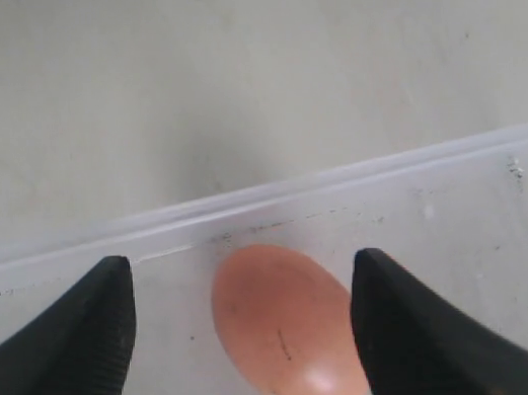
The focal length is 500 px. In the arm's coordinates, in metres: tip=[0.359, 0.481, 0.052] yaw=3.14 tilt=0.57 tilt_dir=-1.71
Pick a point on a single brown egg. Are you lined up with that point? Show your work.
Single brown egg: at (286, 326)
Spot straight below the gripper: (227, 282)
Error right in the image ≈ 0.016 m
Error up in the image ≈ -0.011 m
Image right, in the arm's axes = (cos(yaw), sin(yaw)) = (cos(3.14), sin(3.14)) = (-1.000, 0.002)
Image up, in the arm's axes = (-sin(yaw), cos(yaw)) = (-0.002, -1.000)
Move = error right * image right + error up * image up = 0.016 * (-1.000, 0.002) + (-0.011) * (-0.002, -1.000) = (-0.016, 0.011) m
Target = tip + move = (0.359, 0.481) + (-0.016, 0.011) = (0.343, 0.492) m
Distance to move = sqrt((-0.016)^2 + 0.011^2) = 0.019 m
Lined up (within 0.02 m)? 0.019 < 0.02, so yes
